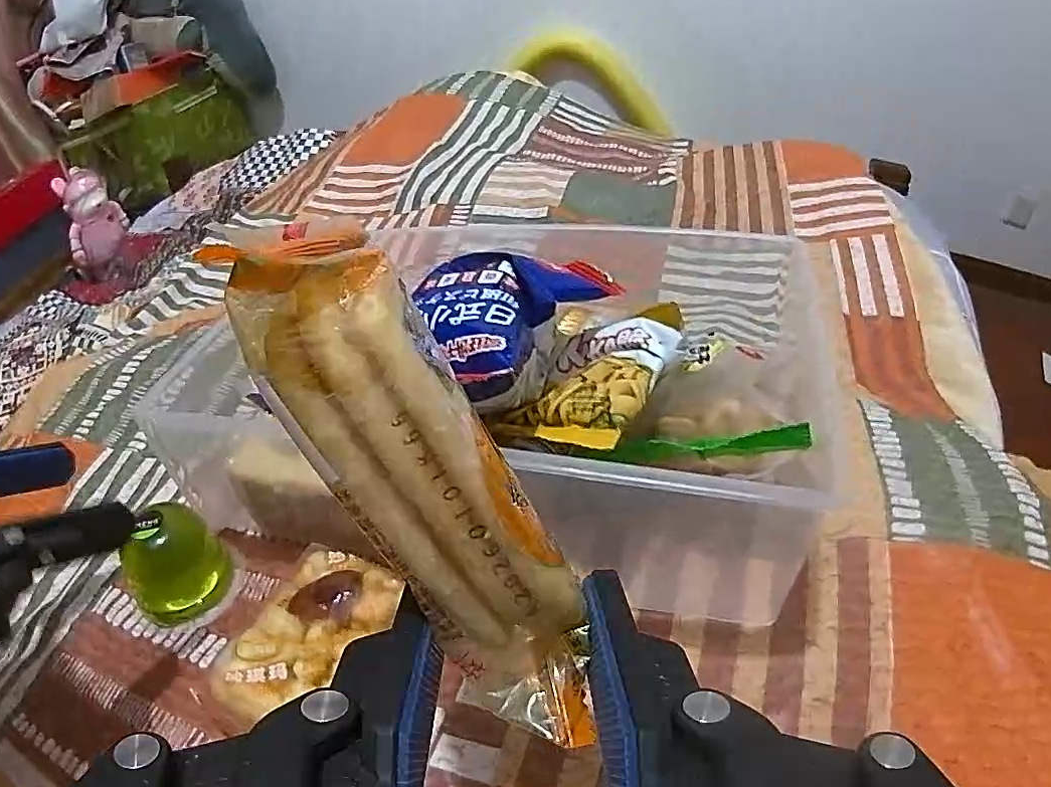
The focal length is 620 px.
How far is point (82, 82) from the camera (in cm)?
124.7
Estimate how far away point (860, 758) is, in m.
0.064
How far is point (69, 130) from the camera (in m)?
1.256
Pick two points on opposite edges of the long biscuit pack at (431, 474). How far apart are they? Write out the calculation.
Real span ≈ 2.5 cm
Edges: (356, 520), (490, 440)
Span in the image = √((490 − 356)² + (520 − 440)²) = 156 px
